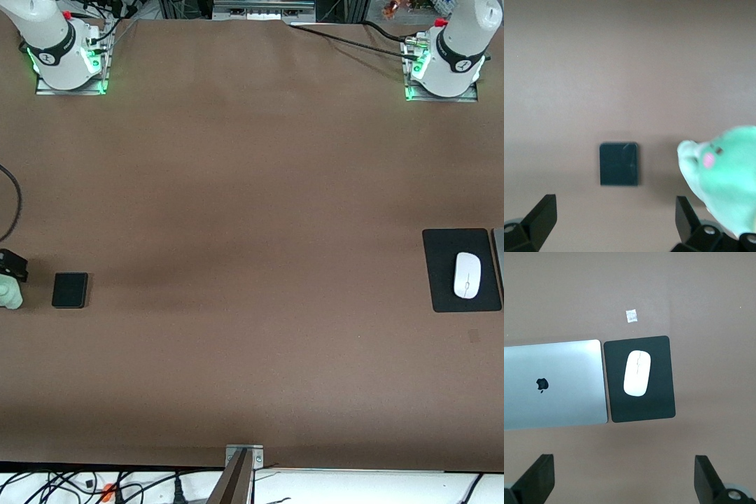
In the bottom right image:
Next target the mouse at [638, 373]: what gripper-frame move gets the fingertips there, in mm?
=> Right 6 mm, up 17 mm and forward 426 mm
